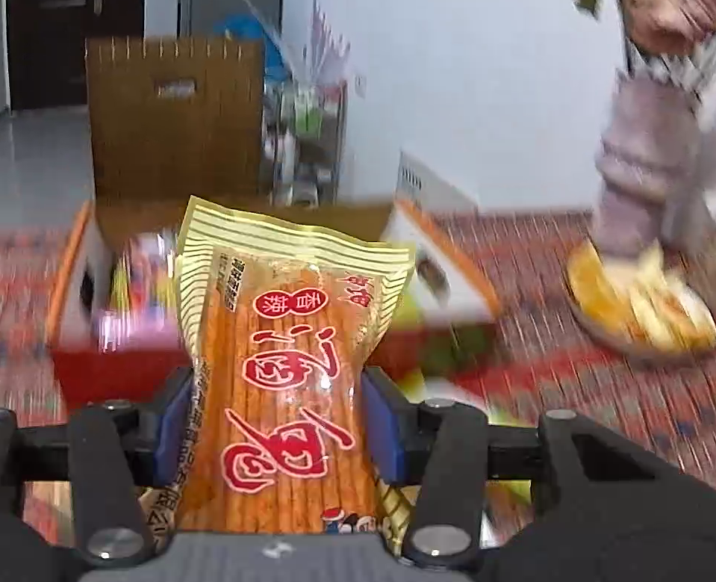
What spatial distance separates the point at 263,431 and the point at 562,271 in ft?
1.89

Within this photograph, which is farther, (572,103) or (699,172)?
(572,103)

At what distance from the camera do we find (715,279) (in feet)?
1.92

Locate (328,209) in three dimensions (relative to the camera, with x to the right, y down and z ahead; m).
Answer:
(-0.030, -0.084, 0.571)

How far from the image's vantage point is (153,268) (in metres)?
0.47

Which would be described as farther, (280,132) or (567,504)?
(280,132)

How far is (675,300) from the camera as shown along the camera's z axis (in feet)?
1.73

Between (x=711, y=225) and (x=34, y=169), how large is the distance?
318.7 centimetres

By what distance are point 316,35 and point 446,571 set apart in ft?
8.00

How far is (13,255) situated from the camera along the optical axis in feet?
1.72

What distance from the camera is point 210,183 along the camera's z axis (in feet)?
3.83

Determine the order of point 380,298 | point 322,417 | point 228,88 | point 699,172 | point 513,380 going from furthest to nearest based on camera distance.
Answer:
point 228,88 → point 699,172 → point 513,380 → point 380,298 → point 322,417

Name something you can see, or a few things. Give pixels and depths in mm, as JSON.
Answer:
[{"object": "orange snack packet", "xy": [285, 373], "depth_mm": 145}]

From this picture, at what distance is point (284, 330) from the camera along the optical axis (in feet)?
0.52

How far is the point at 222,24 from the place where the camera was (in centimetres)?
258.1

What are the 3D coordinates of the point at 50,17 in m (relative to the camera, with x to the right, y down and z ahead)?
(-2.399, -2.160, 3.554)

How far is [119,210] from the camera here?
50.5 centimetres
